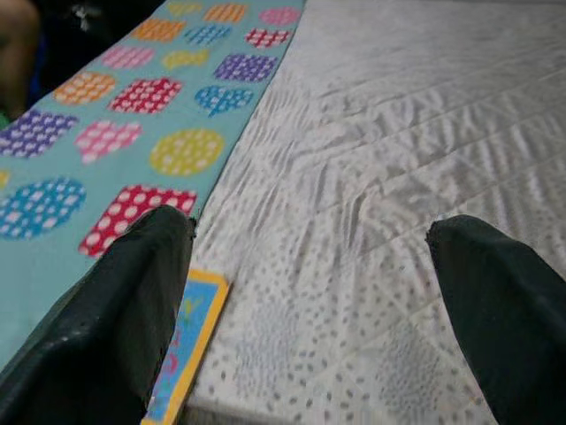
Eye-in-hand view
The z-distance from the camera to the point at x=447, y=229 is 3.6 in.
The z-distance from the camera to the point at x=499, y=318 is 2.8 in.
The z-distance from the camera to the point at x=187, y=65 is 34.1 in.
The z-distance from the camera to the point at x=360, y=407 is 13.7 in.
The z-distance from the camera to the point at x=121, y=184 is 23.0 in.
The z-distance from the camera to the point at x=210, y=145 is 25.4 in.
